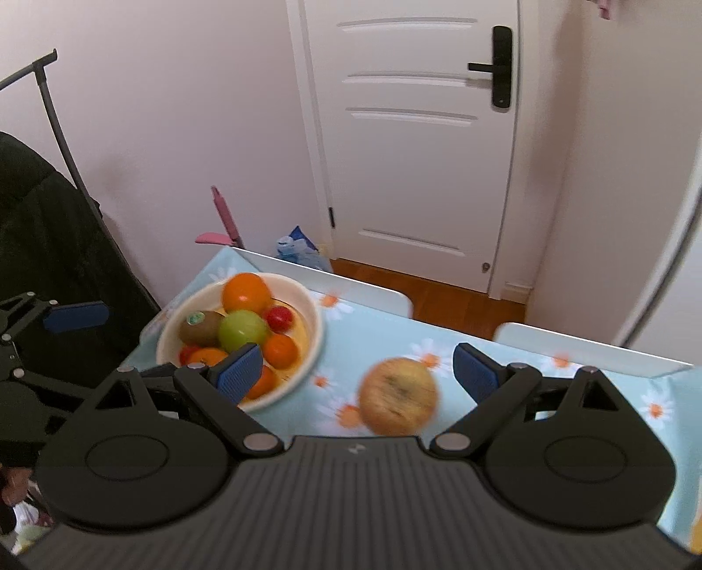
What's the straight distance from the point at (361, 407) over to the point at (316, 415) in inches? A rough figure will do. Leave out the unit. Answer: 3
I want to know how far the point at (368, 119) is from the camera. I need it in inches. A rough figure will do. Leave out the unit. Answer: 45
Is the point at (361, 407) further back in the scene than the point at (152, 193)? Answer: No
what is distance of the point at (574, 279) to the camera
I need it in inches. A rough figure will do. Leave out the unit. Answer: 25
